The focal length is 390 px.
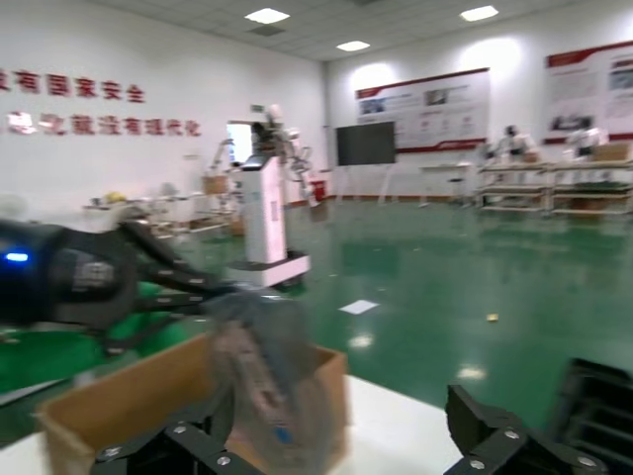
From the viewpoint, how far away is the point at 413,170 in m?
6.84

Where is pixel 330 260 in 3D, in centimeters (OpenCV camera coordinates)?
(13.2, 22.3, 420.2)

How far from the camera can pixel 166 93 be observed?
565.3 cm

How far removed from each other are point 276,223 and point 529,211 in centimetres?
444.8

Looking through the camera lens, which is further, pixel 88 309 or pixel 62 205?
pixel 62 205

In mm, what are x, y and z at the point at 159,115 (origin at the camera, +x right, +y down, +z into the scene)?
(-2316, -1819, 5622)

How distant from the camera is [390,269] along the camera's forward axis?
3772mm

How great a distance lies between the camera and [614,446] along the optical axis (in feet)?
1.32

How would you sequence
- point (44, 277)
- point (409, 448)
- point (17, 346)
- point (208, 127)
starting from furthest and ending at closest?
point (208, 127) → point (17, 346) → point (409, 448) → point (44, 277)

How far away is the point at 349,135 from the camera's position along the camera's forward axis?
687.3 centimetres

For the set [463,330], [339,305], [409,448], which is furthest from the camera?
[339,305]

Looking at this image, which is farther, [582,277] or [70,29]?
[70,29]

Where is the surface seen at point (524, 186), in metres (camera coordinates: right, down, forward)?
(3.057, -0.794, 5.714)

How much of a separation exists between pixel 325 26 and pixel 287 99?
1522 millimetres

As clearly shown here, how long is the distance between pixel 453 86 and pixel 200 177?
4384 mm

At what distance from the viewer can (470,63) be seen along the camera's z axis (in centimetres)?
621.0

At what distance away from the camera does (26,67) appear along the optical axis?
4.53 metres

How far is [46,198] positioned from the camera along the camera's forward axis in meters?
4.83

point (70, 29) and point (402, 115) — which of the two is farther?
point (402, 115)

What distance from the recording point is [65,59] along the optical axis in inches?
188.35

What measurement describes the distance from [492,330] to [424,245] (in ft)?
6.86

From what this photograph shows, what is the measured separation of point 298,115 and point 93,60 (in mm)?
3392

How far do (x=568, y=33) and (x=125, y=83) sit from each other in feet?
20.55
